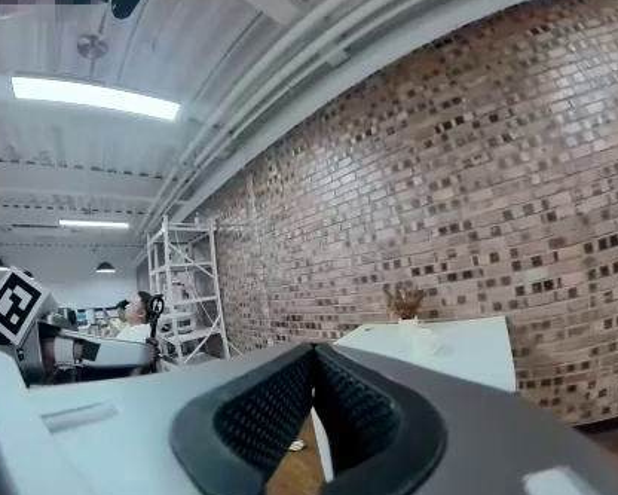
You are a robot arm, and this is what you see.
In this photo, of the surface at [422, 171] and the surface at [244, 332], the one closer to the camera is the surface at [422, 171].
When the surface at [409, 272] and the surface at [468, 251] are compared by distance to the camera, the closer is the surface at [468, 251].
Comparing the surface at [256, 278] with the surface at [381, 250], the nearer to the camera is the surface at [381, 250].
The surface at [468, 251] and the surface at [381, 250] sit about 48.1 cm from each other.
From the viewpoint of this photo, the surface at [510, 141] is 78.5 cm away.
